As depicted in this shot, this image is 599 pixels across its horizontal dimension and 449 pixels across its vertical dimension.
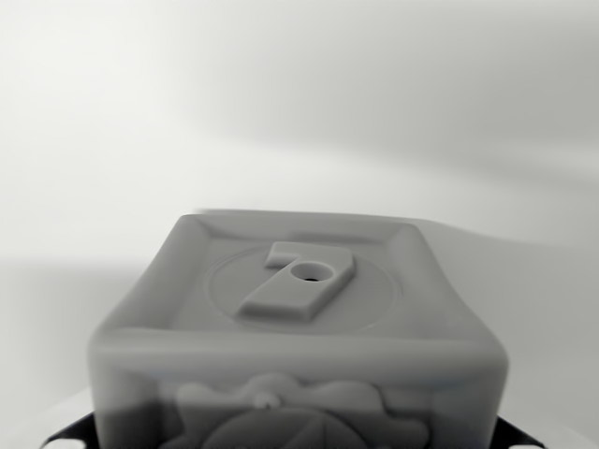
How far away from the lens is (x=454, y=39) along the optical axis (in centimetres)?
10.0

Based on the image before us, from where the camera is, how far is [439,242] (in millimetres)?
113

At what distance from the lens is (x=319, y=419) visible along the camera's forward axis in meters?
0.07

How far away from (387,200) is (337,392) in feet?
0.17

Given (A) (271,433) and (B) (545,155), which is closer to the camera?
(A) (271,433)

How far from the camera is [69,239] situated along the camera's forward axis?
11.2 cm

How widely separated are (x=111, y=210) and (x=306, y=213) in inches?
1.77

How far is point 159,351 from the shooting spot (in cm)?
6.8

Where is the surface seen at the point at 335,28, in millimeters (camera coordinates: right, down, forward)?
(6, -41, 99)

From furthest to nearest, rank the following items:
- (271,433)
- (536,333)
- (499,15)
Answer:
(536,333), (499,15), (271,433)

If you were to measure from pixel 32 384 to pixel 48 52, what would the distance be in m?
0.08

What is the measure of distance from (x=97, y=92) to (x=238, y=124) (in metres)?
0.03

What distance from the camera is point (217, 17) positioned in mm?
98

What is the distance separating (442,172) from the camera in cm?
10.8

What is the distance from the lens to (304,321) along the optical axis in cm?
8.1

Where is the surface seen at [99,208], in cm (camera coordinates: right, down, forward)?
(-4.8, -0.4, 11.0)

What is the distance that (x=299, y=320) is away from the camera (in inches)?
3.19

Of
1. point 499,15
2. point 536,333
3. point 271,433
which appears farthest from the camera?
point 536,333

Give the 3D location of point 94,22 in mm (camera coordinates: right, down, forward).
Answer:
(-44, -42, 99)

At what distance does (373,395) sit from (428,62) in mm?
69

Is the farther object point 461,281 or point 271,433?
point 461,281

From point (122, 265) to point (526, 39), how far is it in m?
0.10
